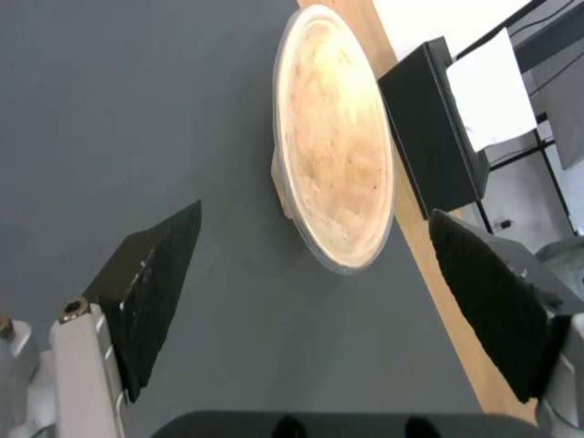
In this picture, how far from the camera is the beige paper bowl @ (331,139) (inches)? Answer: 12.6in.
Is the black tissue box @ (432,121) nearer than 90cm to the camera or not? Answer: Yes.
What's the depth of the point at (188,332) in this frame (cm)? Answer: 20.9cm.
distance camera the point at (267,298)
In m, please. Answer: 0.259m.
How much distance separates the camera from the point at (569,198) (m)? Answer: 2.140m.
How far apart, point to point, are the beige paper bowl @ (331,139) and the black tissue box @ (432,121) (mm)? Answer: 219mm.
